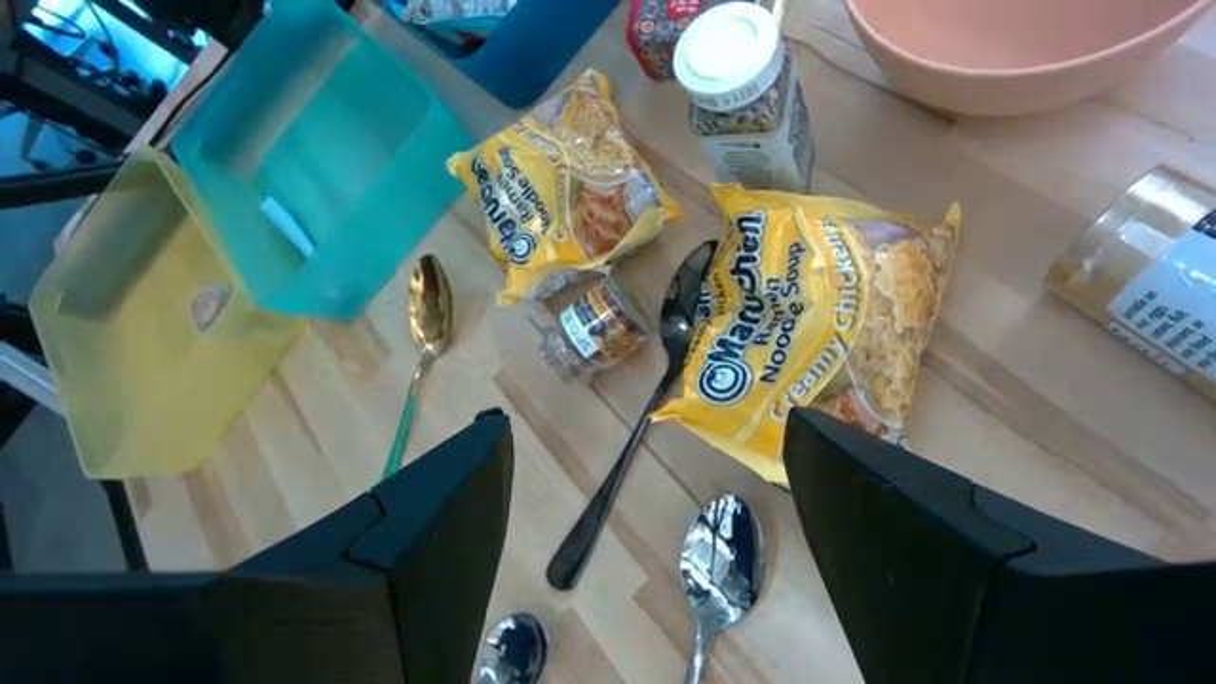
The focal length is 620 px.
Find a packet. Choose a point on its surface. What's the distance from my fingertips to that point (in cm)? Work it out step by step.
Where the fingertips would meet: at (664, 445), depth ≈ 10.9 cm
Packet: at (825, 282), depth ≈ 25.8 cm
Forward = object depth - fingertip depth = 25.8 - 10.9 = 14.9 cm
Right of the fingertips ≈ 8.2 cm
Down from the fingertips ≈ -4.2 cm
Total distance = √(forward² + right² + down²) = √(14.9² + 8.2² + (-4.2)²) = 17.5 cm
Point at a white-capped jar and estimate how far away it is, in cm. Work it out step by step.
Pixel: (749, 116)
Opposite edges: (690, 120), (800, 87)
Size in pixels = √((800 - 690)² + (120 - 87)²) = 115 px
True size ≈ 5.0 cm
Depth = focal length × true size / size in pixels = 620 × 5.0 / 115 = 27.0 cm
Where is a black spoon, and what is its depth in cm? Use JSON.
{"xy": [572, 557], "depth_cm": 33.4}
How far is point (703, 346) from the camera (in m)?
0.277
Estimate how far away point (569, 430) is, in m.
0.358
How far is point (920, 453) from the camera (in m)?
0.278
